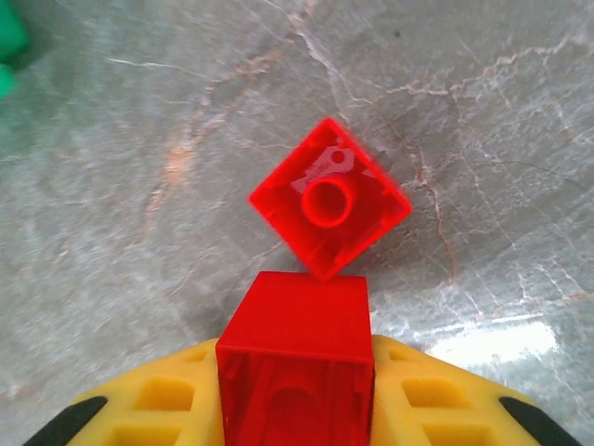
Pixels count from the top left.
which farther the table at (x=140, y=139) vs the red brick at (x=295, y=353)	The table.
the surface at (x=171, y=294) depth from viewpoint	14.4 centimetres.
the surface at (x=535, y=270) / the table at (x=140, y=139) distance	13.8 centimetres.
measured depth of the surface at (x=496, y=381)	11.7 centimetres.
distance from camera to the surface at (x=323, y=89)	11.2 centimetres.
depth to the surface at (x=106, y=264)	15.0 centimetres.
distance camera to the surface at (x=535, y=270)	10.7 centimetres.
